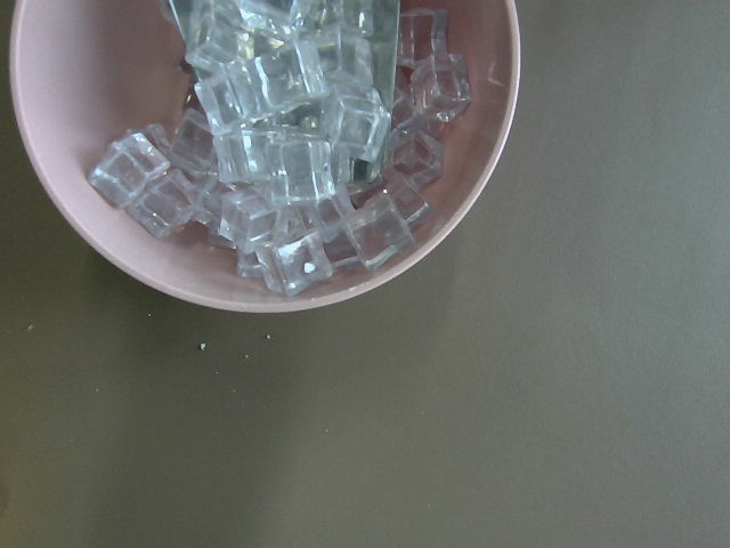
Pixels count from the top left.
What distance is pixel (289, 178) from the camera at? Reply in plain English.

The depth of pixel (289, 178) is 8.4 inches.

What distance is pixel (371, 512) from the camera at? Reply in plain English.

The depth of pixel (371, 512) is 11.6 inches.

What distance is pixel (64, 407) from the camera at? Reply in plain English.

The depth of pixel (64, 407) is 11.7 inches.

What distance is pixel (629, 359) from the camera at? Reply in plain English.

The depth of pixel (629, 359) is 11.7 inches.

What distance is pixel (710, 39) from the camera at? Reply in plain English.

The depth of pixel (710, 39) is 12.0 inches.

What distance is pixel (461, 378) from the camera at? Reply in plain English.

The depth of pixel (461, 378) is 11.7 inches.

